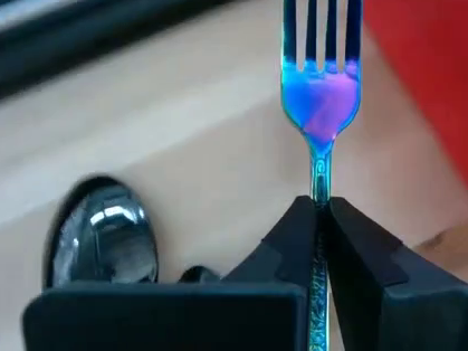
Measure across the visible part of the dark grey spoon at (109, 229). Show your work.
Actual span ≈ 4.2 cm
Opposite edges: (50, 233), (152, 227)
Span in the image = sqrt((152 - 50)^2 + (233 - 227)^2) = 102 px
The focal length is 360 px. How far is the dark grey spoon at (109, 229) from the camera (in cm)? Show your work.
Distance = focal length * actual span / span in the image = 360 * 4.2 / 102 = 14.8 cm
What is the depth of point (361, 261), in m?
0.07
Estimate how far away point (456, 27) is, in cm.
11.8
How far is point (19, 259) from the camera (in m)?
0.14
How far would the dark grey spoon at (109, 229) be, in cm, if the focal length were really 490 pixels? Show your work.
Distance = focal length * actual span / span in the image = 490 * 4.2 / 102 = 20.2 cm
